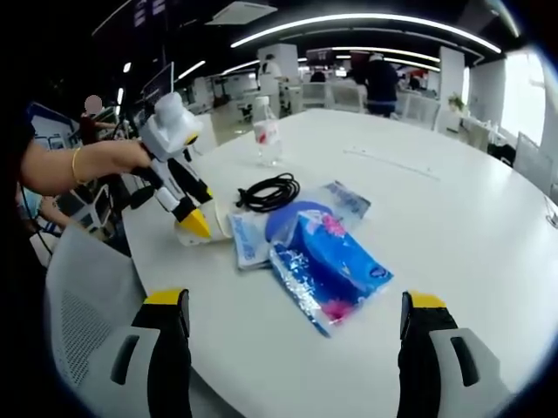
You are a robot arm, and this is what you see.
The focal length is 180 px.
(1) What's the distance to pixel <216, 273> from the camera position?
A: 1.65 metres
B: 0.23 metres
C: 0.86 metres
D: 0.45 metres
Solution: B
(2) Measure how far pixel <187, 100> and pixel <237, 180> are from each other.
A: 8.48 metres
B: 5.21 metres
Solution: B
(3) Tell me the distance from the viewpoint to pixel <424, 110>.
A: 0.67 metres
B: 1.34 metres
Solution: B
(4) Find the depth of pixel <187, 100>.
A: 7.88 metres
B: 1.80 metres
C: 3.76 metres
Solution: C
(5) Say which is more distant from the camera: pixel <153, 250> or pixel <175, 132>.
A: pixel <175, 132>
B: pixel <153, 250>
Solution: B
(6) Does pixel <237, 180> or pixel <445, 205> sit farther from the camera?
A: pixel <237, 180>
B: pixel <445, 205>
Solution: A
